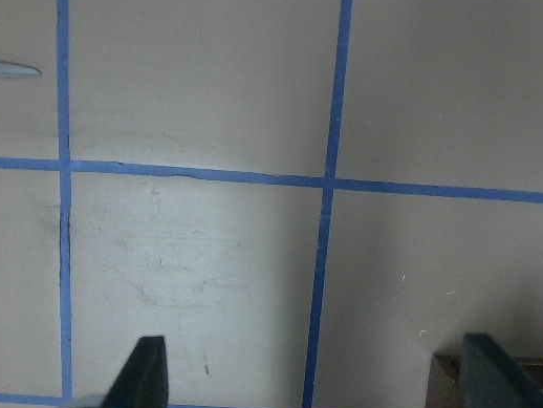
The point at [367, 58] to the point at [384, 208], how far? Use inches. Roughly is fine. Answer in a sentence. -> The Euclidean distance from the point at [367, 58] to the point at [384, 208] measures 5 inches.
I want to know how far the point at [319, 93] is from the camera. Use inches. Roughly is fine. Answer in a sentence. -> In this image, the depth of the point at [319, 93] is roughly 17 inches.
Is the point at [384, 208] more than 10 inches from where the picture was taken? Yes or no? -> yes
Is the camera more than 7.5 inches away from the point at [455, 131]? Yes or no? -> yes
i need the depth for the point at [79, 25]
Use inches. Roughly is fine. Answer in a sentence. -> Relative to the camera, the point at [79, 25] sits at a depth of 17 inches.
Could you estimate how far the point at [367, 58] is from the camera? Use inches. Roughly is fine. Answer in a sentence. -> The point at [367, 58] has a depth from the camera of 17 inches.
